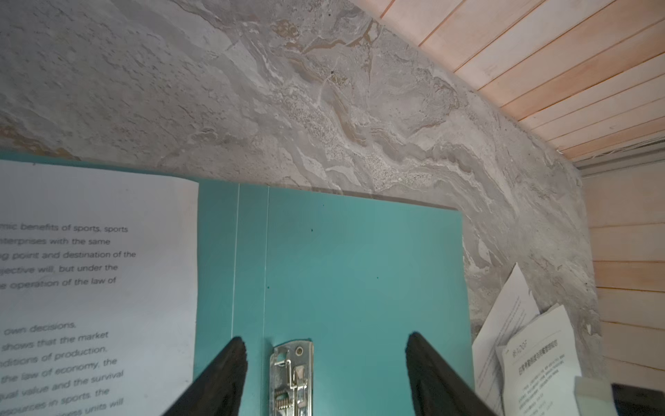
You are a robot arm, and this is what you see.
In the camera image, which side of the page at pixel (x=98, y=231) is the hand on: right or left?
right
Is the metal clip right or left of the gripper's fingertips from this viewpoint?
left
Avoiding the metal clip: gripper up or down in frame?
up
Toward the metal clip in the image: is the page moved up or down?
down
